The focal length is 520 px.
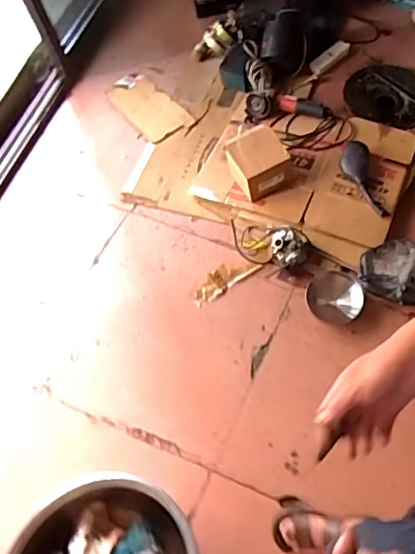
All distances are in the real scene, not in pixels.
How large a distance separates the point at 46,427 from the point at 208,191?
0.803 metres

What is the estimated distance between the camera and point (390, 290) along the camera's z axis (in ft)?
4.434

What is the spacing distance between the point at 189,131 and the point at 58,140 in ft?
1.497

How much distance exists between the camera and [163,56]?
6.792ft

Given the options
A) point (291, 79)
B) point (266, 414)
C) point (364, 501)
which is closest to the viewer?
point (364, 501)

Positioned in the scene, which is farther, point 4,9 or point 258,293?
point 4,9

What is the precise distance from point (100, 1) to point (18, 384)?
1.402 m

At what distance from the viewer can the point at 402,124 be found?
1.703 m

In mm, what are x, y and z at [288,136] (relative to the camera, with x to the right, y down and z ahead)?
(271, -460, 1643)

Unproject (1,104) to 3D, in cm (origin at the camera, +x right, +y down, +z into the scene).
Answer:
(-69.7, -60.6, 190.1)

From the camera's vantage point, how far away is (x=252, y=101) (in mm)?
1683

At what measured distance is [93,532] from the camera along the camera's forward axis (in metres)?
1.242

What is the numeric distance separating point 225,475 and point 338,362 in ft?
1.327

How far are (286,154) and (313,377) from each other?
672 millimetres

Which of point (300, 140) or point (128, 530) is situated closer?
point (128, 530)

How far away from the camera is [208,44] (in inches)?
72.23

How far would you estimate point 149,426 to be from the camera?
54.62 inches

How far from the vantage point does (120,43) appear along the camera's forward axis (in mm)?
1999

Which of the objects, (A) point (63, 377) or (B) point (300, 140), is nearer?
(A) point (63, 377)

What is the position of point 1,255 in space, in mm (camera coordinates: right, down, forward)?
(-604, -72, 1687)

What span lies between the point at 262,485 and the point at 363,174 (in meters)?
0.923

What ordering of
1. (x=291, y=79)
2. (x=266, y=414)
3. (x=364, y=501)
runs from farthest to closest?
(x=291, y=79) → (x=266, y=414) → (x=364, y=501)

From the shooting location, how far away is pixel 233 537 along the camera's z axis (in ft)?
4.135
